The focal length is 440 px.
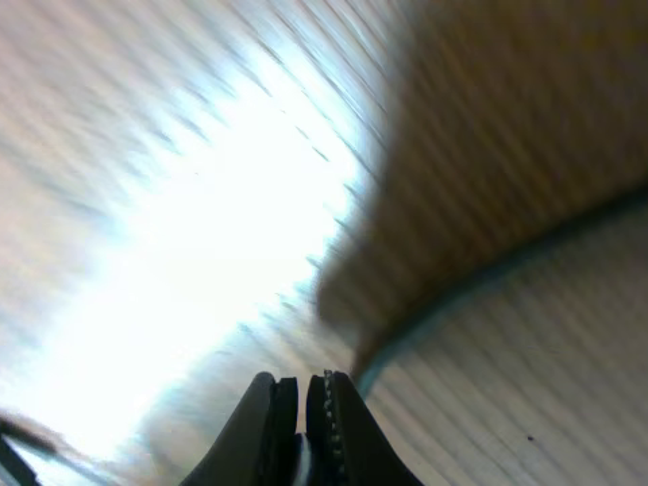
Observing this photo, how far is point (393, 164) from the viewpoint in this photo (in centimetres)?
8.5

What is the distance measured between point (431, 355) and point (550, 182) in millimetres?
48

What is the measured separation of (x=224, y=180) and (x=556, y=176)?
0.065 m

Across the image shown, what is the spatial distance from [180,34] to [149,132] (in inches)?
0.87

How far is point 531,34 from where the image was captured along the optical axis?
0.070 meters

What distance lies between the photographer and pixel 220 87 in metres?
0.084

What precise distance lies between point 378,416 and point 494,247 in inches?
2.36

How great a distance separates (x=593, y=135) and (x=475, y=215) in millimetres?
23

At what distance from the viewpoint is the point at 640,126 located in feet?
0.242

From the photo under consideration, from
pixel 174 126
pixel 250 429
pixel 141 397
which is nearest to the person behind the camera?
pixel 250 429

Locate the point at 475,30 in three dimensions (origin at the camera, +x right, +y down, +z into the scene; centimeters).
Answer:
(2.4, -3.4, 7.2)

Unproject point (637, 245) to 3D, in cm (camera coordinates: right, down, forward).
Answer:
(5.8, 0.0, 8.4)

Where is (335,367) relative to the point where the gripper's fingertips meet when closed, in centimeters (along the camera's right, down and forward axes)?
(0.8, -0.1, 2.1)

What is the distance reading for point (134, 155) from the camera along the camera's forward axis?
9.6 cm

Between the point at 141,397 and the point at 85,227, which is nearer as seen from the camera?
the point at 85,227

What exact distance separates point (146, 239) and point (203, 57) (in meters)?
0.048

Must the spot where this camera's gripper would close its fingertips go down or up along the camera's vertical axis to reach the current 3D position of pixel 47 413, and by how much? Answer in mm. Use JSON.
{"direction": "down", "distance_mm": 31}

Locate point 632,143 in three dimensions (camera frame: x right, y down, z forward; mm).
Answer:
(52, -17, 75)

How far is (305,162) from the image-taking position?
0.291 feet

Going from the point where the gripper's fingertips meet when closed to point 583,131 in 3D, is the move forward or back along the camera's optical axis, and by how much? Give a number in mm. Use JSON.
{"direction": "back", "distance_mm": 19}

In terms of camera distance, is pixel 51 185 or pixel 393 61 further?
pixel 51 185

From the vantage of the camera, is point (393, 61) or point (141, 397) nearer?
point (393, 61)

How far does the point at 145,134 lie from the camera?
0.093m

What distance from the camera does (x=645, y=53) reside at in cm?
6.9

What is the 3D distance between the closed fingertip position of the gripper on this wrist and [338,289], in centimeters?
2.6

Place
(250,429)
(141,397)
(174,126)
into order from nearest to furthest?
(250,429)
(174,126)
(141,397)

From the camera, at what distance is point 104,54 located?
86 millimetres
